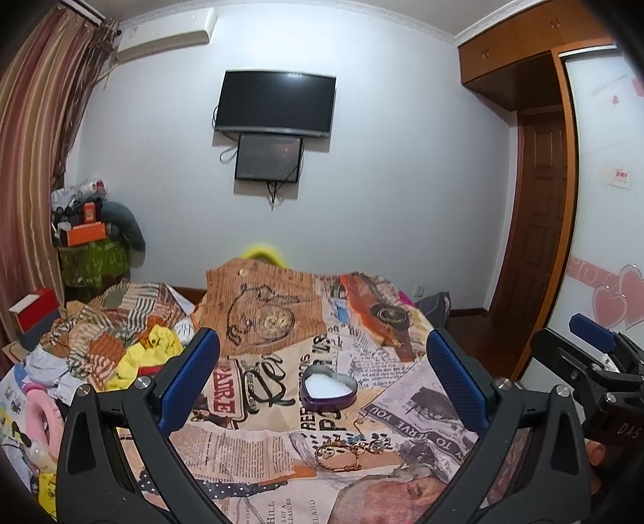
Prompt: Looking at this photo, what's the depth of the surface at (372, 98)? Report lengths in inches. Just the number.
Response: 56

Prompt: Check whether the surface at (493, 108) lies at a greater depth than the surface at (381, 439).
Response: yes

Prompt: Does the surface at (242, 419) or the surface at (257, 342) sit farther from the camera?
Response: surface at (257, 342)

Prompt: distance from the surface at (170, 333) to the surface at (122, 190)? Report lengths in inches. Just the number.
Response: 56

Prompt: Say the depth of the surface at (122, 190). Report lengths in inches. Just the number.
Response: 52

